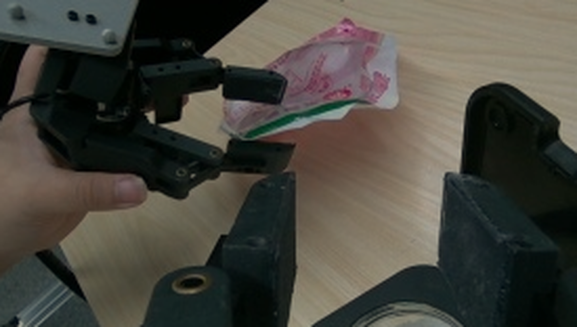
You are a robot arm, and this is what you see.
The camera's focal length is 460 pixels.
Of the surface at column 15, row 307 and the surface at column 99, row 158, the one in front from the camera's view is the surface at column 99, row 158.
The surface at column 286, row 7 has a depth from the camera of 54.0 cm.
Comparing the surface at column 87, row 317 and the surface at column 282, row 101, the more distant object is the surface at column 87, row 317.
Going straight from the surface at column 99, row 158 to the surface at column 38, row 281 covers 139.7 cm.
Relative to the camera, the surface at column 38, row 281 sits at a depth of 142.7 cm.
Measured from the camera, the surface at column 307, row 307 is 28.3 cm away.
